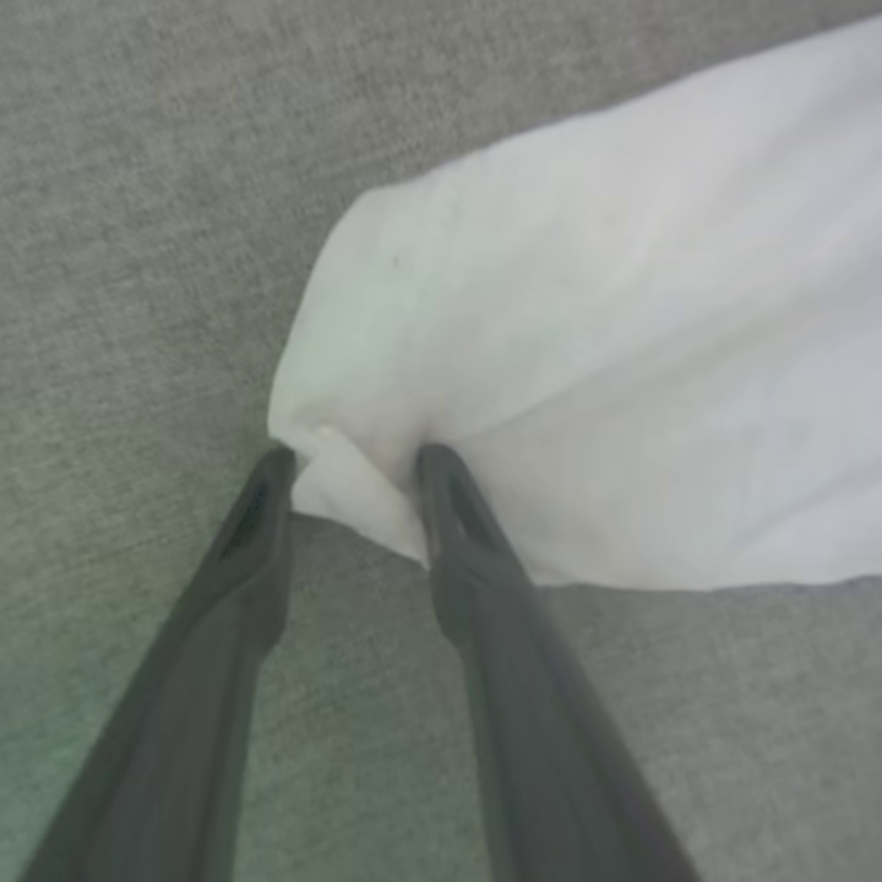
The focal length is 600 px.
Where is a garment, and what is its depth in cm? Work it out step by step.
Position in the image: (765, 314)
Opposite edges: (722, 66), (722, 587)
Span in the image = 587 - 66 = 521 px
Physical span ≈ 8.4 cm
Distance from the camera = focal length · physical span / span in the image = 600 · 8.4 / 521 = 9.7 cm
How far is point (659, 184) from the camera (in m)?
0.092
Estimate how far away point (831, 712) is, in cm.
10.4
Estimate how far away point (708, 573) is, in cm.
9.8
